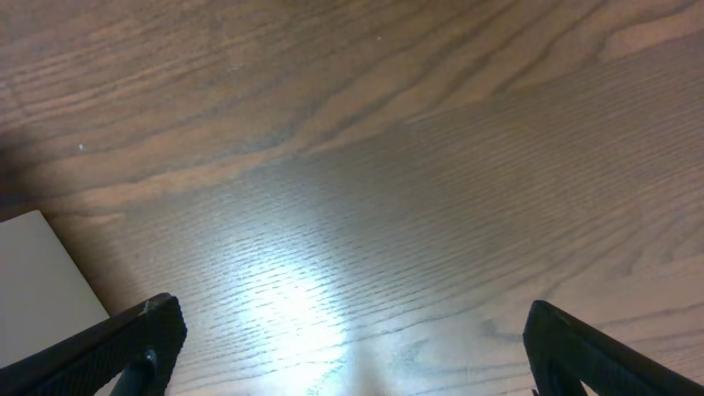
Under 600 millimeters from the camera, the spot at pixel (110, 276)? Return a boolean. True
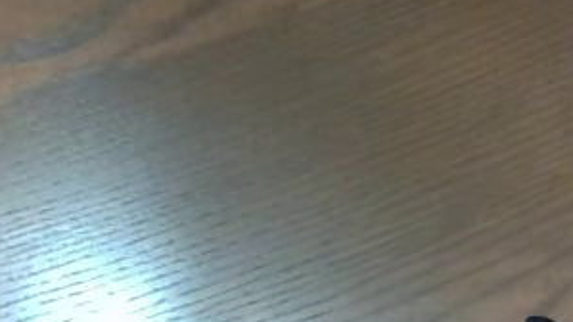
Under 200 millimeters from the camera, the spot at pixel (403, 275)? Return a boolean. False
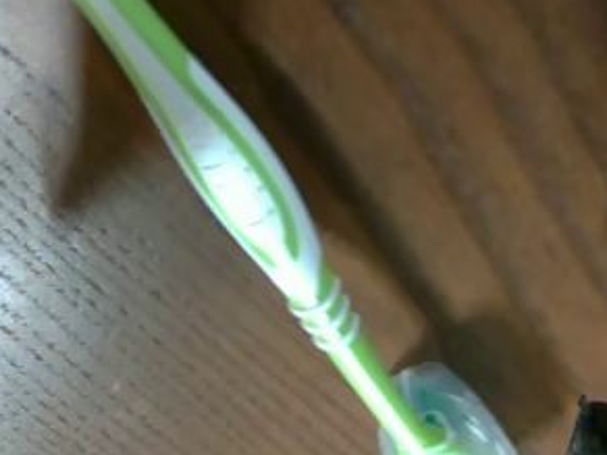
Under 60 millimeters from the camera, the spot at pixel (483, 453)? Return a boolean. False
